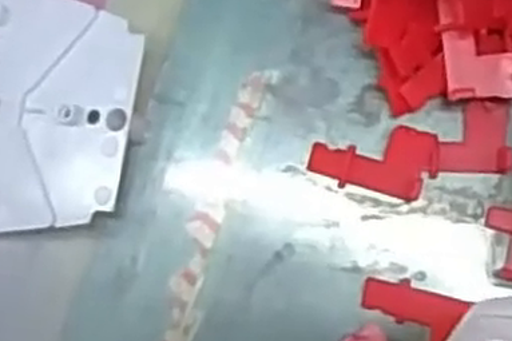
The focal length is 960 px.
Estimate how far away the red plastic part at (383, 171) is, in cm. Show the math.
Edges: (315, 142), (433, 172)
Real size ≈ 3.9 cm
Size in the image = sqrt((433 - 315)^2 + (172 - 142)^2) = 122 px
Depth = focal length * real size / size in the image = 960 * 3.9 / 122 = 30.7 cm
